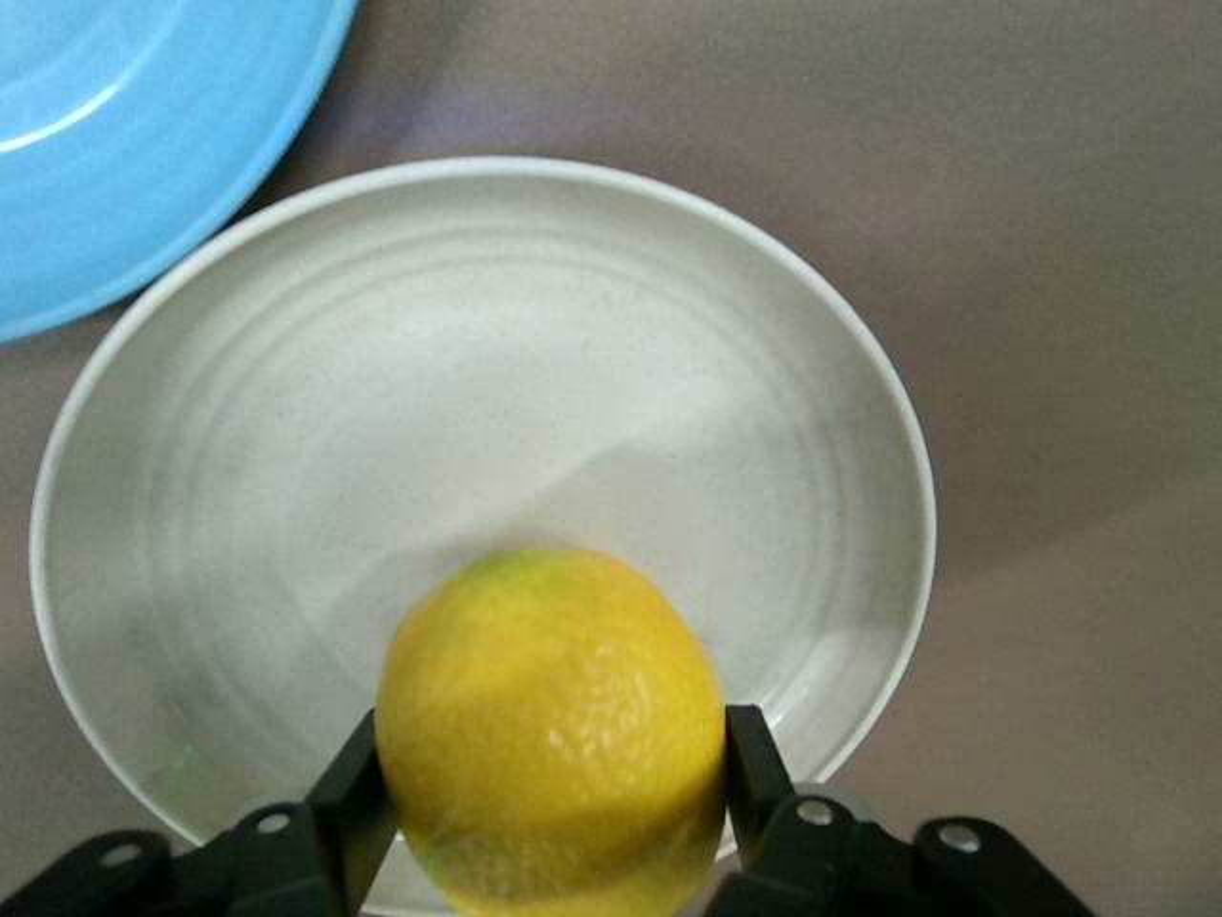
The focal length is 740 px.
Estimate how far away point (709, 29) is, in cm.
14.7
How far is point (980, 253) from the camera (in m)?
0.167
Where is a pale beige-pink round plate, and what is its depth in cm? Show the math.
Position in the image: (249, 478)
Edges: (31, 528), (923, 443)
Size in pixels = sqrt((923 - 31)**2 + (528 - 443)**2) = 896 px
Actual size ~ 19.3 cm
Distance from the camera = focal length * actual size / size in pixels = 740 * 19.3 / 896 = 15.9 cm
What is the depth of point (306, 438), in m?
0.170
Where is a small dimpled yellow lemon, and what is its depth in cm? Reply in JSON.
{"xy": [550, 726], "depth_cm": 12.0}
